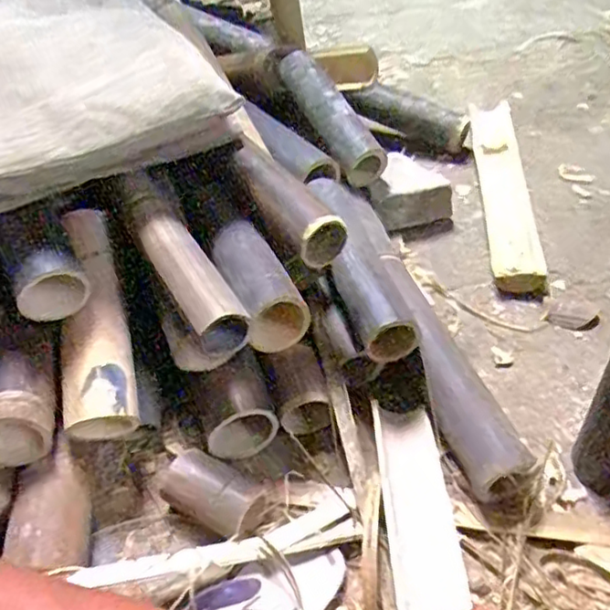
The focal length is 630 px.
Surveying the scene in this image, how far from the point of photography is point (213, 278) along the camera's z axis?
2.062 ft

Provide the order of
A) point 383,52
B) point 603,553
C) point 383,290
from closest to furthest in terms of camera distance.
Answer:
point 603,553, point 383,290, point 383,52

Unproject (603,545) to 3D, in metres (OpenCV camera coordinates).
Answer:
(0.272, 0.219, 0.573)

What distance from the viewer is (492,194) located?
95.6 centimetres

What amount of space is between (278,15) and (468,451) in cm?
84.9

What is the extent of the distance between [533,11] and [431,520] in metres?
1.266

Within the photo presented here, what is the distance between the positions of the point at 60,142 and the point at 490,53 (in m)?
1.019

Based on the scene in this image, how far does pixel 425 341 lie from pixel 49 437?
0.378 m

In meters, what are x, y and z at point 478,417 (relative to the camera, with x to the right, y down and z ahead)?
(0.170, 0.110, 0.616)

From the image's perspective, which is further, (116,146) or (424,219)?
(424,219)

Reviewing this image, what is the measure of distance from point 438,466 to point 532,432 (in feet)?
0.402

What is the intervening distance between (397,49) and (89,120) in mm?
952

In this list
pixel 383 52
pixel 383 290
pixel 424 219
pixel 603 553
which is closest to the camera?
pixel 603 553

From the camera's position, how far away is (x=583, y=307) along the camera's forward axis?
795 millimetres

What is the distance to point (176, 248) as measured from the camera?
0.624 m

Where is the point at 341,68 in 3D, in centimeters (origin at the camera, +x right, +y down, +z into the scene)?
(5.6, -35.6, 94.9)

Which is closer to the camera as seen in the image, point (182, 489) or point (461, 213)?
point (182, 489)

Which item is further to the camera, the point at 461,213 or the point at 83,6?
the point at 461,213

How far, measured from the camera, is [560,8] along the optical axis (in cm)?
143.1

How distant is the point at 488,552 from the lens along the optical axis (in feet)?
1.921

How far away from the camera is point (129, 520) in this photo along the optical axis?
24.58 inches

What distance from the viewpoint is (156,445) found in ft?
2.268

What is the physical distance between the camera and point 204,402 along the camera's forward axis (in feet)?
2.228
